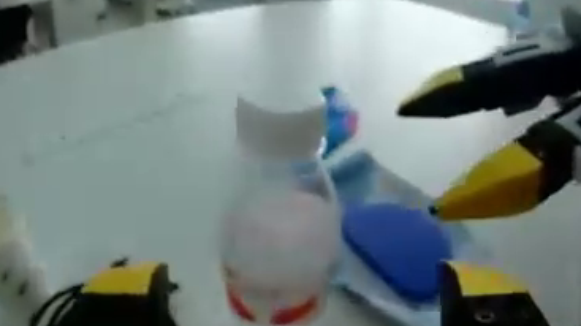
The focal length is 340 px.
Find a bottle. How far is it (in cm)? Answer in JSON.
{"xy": [282, 214], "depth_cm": 11.9}
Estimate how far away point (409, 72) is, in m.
0.679
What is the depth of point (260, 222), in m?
0.120
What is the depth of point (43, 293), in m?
0.179
